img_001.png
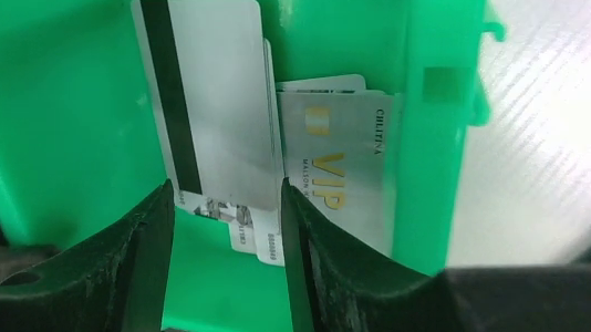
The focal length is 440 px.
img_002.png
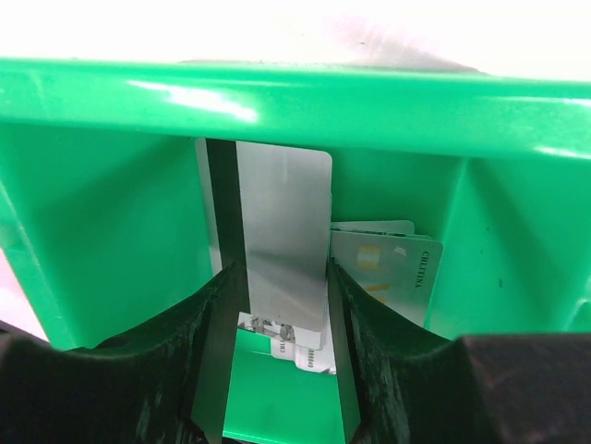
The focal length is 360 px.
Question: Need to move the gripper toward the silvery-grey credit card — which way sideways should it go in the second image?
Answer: right

